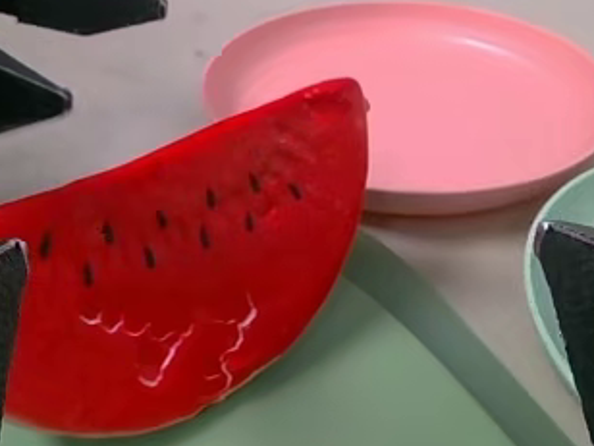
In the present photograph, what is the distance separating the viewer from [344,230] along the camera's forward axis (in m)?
0.247

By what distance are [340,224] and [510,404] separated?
7.5cm

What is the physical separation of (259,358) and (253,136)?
68 millimetres

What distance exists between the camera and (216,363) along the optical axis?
227 millimetres

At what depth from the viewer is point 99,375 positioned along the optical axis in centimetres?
20.6

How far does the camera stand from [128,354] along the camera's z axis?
8.28 inches

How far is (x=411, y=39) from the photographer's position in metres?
0.439

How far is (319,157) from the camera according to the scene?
0.241 m

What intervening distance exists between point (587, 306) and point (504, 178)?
0.233 meters

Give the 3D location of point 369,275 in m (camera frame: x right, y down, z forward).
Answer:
(0.026, 0.019, 0.285)

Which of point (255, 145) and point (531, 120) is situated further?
point (531, 120)

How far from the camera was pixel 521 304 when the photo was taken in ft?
0.905

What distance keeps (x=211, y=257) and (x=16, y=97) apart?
0.251 ft

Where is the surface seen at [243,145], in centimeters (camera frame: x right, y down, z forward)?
(-1.6, -2.3, 22.7)

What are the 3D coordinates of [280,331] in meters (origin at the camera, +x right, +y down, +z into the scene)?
(-0.005, 0.033, 0.238)

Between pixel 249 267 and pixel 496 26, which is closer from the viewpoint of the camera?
pixel 249 267

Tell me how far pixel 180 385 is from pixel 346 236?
0.071 metres

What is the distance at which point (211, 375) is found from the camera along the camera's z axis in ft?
0.742

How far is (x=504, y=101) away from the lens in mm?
379

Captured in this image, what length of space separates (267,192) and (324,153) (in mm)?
24

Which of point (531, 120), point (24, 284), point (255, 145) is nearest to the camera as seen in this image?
point (24, 284)

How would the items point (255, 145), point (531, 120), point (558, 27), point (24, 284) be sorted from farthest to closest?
point (558, 27) > point (531, 120) > point (255, 145) > point (24, 284)
